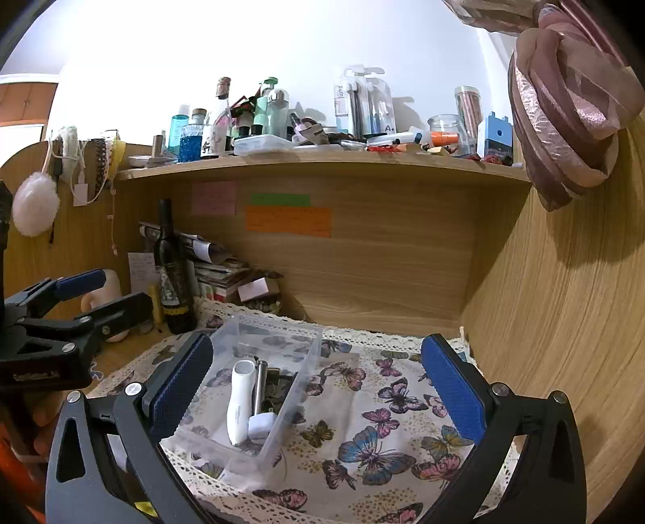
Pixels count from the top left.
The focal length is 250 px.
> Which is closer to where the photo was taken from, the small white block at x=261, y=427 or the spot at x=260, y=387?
The small white block
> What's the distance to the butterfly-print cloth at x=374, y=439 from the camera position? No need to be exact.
26 centimeters
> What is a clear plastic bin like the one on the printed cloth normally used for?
Storing small items
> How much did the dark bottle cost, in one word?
Unknown
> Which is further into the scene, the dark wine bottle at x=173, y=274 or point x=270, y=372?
The dark wine bottle at x=173, y=274
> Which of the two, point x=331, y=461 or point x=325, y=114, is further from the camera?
Point x=325, y=114
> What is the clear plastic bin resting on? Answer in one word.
Cloth
